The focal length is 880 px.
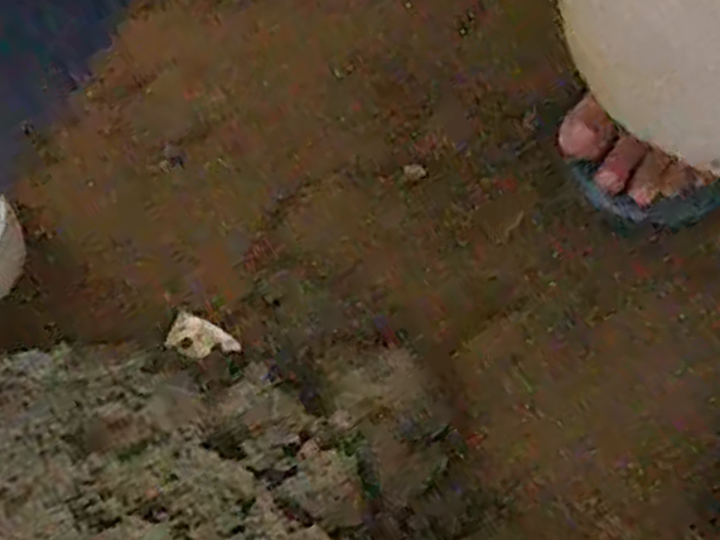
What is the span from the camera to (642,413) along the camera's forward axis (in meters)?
0.53

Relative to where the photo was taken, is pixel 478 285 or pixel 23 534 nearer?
pixel 23 534

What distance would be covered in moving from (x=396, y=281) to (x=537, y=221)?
0.10 metres

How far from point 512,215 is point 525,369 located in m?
0.10

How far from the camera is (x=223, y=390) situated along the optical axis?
52.2 centimetres

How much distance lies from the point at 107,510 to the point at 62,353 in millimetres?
95

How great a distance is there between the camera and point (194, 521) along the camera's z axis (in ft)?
1.53

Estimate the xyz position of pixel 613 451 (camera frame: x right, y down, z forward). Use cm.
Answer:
(15.0, 10.7, 52.2)

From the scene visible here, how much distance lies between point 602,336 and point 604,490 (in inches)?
3.71

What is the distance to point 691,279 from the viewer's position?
0.55m

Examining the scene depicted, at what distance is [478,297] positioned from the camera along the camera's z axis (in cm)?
57.1

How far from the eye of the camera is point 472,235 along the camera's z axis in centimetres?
58.3

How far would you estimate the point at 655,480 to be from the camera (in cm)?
51.2

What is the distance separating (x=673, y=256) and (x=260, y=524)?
11.89 inches

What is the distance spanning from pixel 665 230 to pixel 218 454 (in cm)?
31.0

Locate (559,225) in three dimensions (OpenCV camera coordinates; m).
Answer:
(0.130, -0.029, 0.577)

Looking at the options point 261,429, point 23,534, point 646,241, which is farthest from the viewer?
point 646,241

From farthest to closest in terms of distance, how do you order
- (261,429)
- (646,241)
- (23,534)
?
(646,241) > (261,429) > (23,534)

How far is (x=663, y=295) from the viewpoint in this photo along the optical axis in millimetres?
548

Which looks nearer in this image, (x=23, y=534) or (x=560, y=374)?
(x=23, y=534)

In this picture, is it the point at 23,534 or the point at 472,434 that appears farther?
the point at 472,434

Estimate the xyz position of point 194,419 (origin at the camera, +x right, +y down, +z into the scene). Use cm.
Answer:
(-9.5, 8.6, 50.7)

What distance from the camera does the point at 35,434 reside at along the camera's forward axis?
1.592ft
